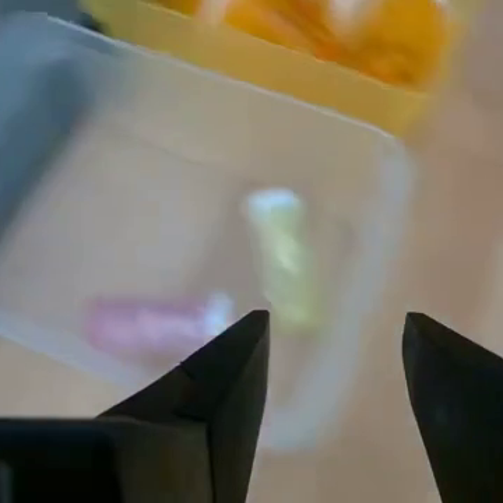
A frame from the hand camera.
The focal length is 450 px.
Relative to the pink bottle near [148, 324], is the camera's pointing error a rightward one?
Answer: yes
If this photo were flipped left-to-right, would the yellow-green bottle near [282, 259] be to the right or left of the pink bottle near [148, 324]?
Answer: left
